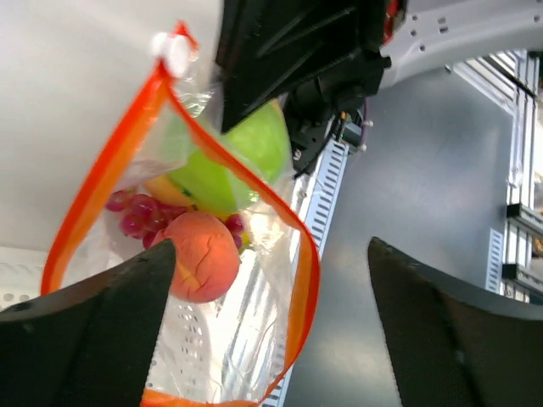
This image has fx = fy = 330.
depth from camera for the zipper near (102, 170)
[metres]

0.137m

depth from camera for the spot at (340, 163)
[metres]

0.495m

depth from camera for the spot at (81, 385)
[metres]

0.077m

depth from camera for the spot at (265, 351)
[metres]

0.398m

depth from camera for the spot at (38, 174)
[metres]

0.337m

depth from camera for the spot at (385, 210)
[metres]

0.516m

